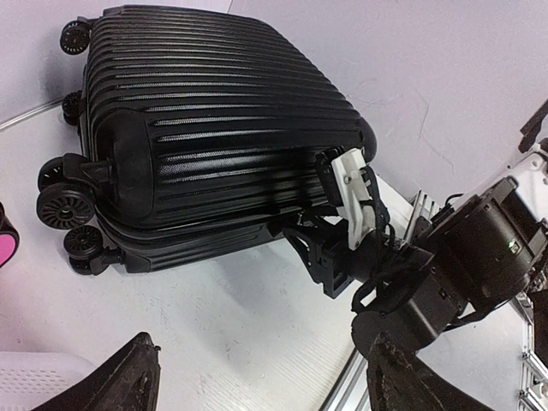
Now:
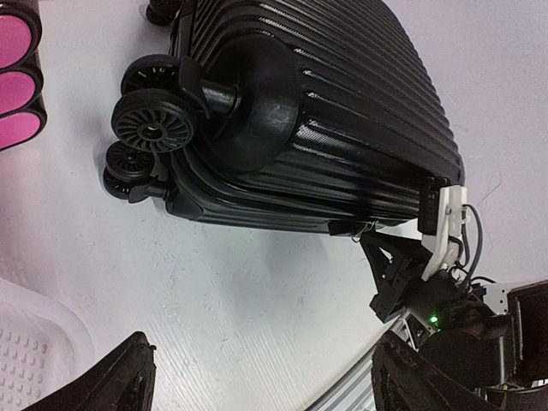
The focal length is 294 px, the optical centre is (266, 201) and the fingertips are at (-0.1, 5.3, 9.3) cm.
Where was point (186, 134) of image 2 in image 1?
[87, 206]
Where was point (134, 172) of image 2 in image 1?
[88, 249]
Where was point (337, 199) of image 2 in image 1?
[247, 207]
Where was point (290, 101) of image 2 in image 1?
[142, 152]
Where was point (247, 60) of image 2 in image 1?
[112, 134]
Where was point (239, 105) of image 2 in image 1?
[112, 171]
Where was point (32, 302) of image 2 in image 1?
[49, 360]
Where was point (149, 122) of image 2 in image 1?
[59, 207]
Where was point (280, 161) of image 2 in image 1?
[163, 197]
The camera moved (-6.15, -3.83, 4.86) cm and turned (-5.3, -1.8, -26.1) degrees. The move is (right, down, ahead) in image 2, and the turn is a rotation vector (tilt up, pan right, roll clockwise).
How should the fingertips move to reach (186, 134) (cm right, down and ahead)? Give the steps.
Match in image 1: (87, 206)
Lens distortion: too large to triangulate
Depth ≈ 16.6 cm
Right of the camera ≈ -4.8 cm
Down from the camera ≈ -4.0 cm
Offset = (right, down, depth) - fingertips = (-4.8, -4.0, 16.6) - (-0.1, 5.3, 9.3) = (-4.7, -9.3, 7.3) cm
Between the fingers? no
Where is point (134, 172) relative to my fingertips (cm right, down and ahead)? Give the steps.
Match in image 1: (88, 249)
Lens distortion: too large to triangulate
Depth ≈ 25.9 cm
Right of the camera ≈ -12.5 cm
Down from the camera ≈ -2.7 cm
Offset = (right, down, depth) - fingertips = (-12.5, -2.7, 25.9) - (-0.1, 5.3, 9.3) = (-12.4, -8.0, 16.6) cm
Between the fingers? no
